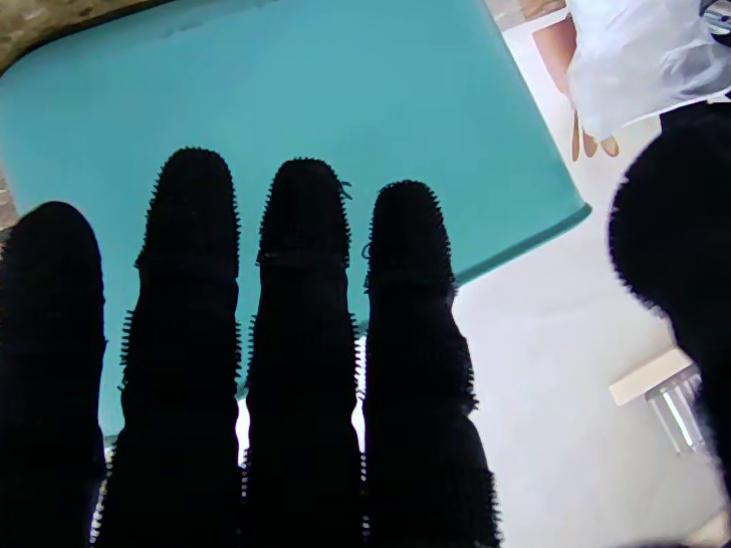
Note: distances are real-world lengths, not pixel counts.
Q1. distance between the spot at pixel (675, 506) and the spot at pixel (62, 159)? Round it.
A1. approx 31 inches

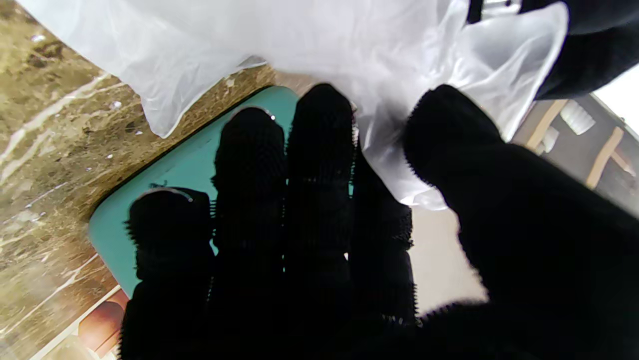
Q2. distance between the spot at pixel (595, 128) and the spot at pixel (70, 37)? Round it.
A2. approx 48 inches

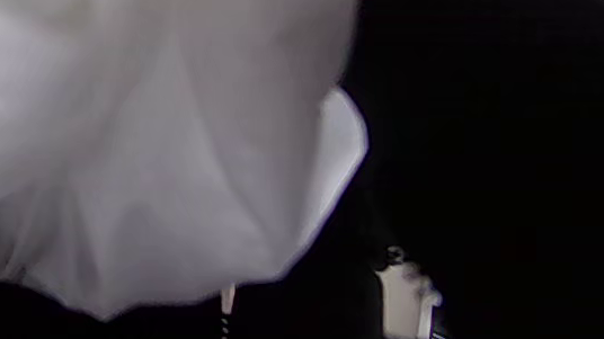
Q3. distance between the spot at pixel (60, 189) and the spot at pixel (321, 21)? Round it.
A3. approx 2 inches

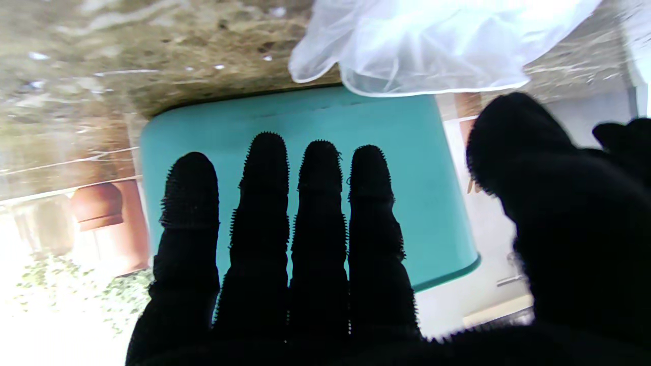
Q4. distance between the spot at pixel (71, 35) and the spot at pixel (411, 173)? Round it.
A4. approx 7 inches

